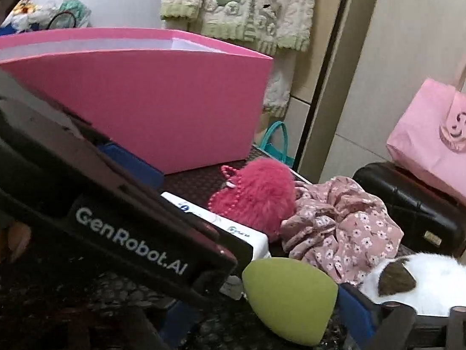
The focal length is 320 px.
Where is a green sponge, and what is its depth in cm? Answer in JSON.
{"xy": [292, 295], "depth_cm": 14.5}
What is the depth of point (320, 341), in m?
0.15
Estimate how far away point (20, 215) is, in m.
0.05
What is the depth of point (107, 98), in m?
0.19
